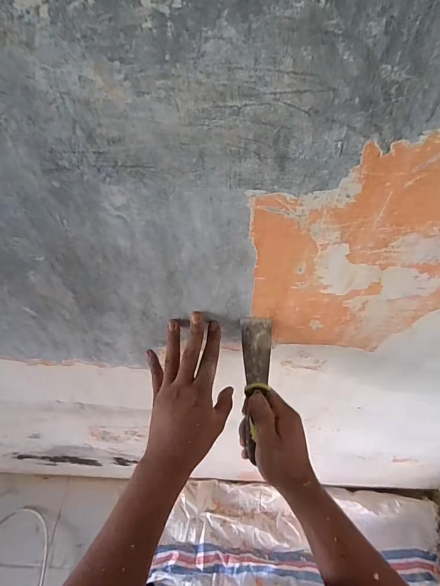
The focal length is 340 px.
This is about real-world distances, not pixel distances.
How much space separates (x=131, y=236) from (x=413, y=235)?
0.247 meters

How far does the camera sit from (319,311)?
0.387m

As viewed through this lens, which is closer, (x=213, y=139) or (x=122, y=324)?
(x=213, y=139)

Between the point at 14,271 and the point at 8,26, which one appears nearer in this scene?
the point at 8,26

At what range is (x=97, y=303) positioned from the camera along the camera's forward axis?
390 millimetres

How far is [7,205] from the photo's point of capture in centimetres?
27.9

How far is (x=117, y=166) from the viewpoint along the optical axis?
0.247 m

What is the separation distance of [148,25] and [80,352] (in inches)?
16.64

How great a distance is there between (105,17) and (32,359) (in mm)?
476

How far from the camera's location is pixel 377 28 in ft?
0.579

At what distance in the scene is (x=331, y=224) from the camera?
285 mm

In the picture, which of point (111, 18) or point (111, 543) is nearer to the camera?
point (111, 18)

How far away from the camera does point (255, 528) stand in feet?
3.912

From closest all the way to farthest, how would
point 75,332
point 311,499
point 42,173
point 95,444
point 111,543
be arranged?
point 42,173, point 111,543, point 311,499, point 75,332, point 95,444

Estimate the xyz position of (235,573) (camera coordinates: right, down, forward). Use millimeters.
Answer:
(52, 934, 1120)

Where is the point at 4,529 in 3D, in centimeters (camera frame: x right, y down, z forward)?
(-77.5, 85.2, 120.9)

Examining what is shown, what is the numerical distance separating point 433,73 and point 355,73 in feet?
0.145

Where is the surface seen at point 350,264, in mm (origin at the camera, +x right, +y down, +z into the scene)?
(125, -28, 321)

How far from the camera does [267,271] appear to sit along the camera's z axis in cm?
33.6

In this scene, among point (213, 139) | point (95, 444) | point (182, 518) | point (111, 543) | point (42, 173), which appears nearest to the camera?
point (213, 139)

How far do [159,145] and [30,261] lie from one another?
191 mm

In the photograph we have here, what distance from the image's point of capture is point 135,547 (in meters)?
0.329

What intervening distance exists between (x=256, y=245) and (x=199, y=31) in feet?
0.543
